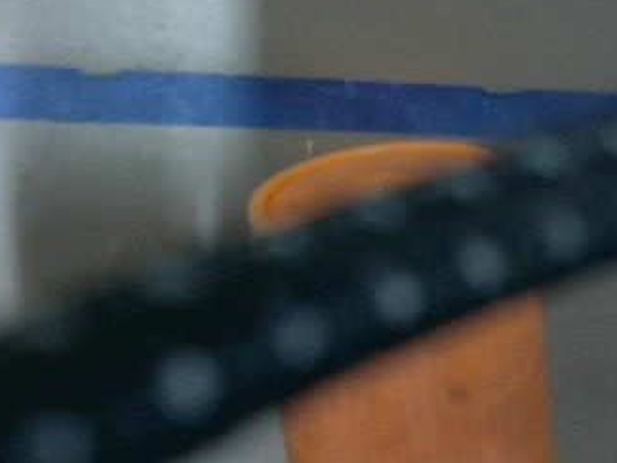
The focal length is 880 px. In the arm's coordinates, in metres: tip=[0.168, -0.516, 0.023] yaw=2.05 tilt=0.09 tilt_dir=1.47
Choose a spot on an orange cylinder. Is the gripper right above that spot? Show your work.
Orange cylinder: at (421, 387)
Spot straight below the gripper: (418, 419)
Error right in the image ≈ -0.001 m
Error up in the image ≈ 0.013 m
Image right, in the arm's axes = (cos(yaw), sin(yaw)) = (cos(2.05), sin(2.05)) = (-0.461, 0.887)
Image up, in the arm's axes = (-sin(yaw), cos(yaw)) = (-0.887, -0.461)
Move = error right × image right + error up × image up = -0.001 × (-0.461, 0.887) + 0.013 × (-0.887, -0.461) = (-0.011, -0.007) m
New position = tip + move = (0.168, -0.516) + (-0.011, -0.007) = (0.157, -0.523) m
Length of the move = √((-0.011)² + (-0.007)²) = 0.013 m
Lined up (within 0.02 m)? 0.013 < 0.02, so yes
